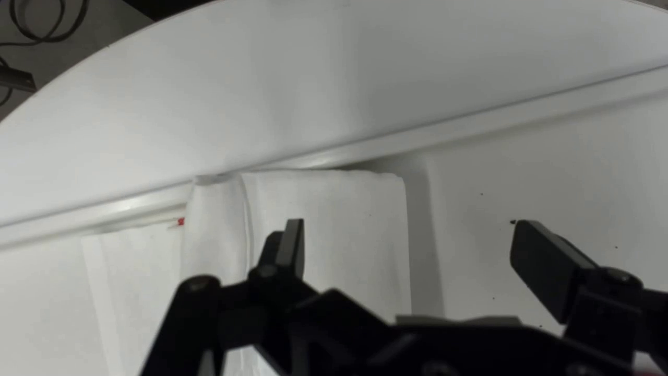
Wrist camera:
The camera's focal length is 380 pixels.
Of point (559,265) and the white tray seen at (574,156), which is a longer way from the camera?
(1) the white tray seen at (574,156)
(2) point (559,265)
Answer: 1
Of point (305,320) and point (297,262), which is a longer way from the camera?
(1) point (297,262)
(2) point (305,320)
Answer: 1
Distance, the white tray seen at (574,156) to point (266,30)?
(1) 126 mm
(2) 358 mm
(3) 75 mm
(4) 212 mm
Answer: 4
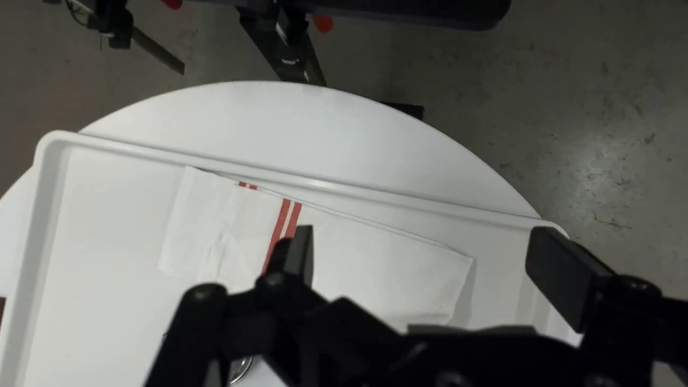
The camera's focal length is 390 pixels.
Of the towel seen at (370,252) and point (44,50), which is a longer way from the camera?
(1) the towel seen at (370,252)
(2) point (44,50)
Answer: 2
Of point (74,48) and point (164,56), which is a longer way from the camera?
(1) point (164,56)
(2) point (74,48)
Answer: 2
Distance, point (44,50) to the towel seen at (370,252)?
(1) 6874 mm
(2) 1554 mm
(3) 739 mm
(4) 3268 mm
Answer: 2
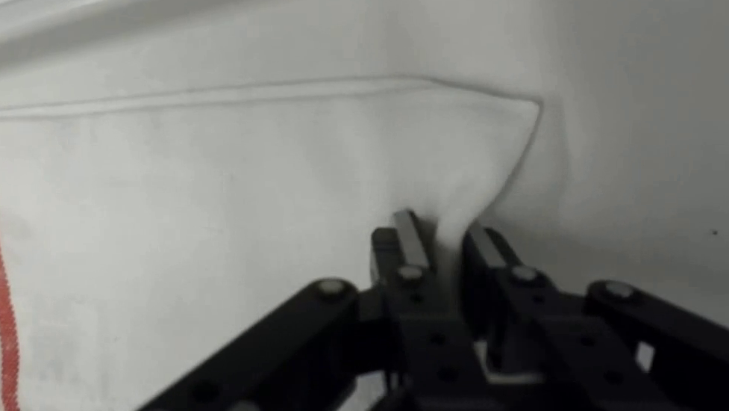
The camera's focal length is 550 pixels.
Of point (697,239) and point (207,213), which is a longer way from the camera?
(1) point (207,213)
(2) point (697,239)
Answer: 1
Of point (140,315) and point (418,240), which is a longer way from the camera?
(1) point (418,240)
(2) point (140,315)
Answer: 2
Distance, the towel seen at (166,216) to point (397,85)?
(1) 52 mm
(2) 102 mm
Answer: 2
